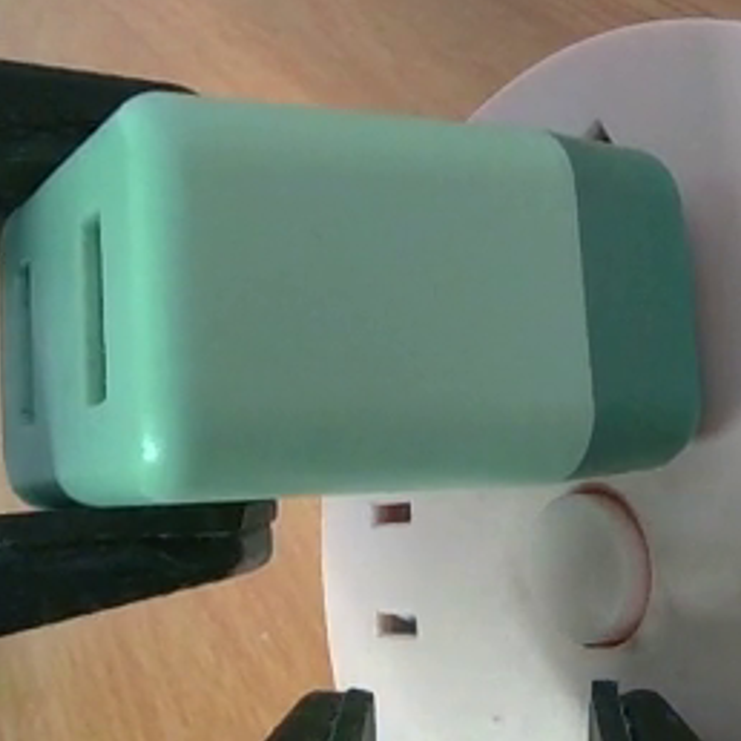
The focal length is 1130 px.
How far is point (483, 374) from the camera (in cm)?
7.6
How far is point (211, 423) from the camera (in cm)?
6.6
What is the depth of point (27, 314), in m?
0.09
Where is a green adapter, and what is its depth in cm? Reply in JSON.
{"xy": [262, 300], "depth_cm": 6.8}
